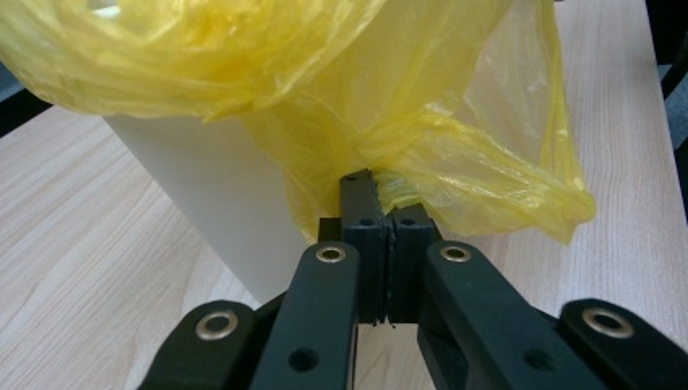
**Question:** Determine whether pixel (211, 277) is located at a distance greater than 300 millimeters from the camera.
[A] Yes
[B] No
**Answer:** [B]

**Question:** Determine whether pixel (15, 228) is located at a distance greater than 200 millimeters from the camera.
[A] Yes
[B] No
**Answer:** [A]

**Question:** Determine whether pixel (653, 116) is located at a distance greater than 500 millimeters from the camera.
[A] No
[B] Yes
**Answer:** [A]

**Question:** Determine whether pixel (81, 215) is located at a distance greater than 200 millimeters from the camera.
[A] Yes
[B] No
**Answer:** [A]

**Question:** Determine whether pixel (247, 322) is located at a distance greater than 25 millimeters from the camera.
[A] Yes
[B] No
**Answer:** [A]

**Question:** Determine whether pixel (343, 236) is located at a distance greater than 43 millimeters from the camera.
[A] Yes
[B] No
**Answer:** [A]

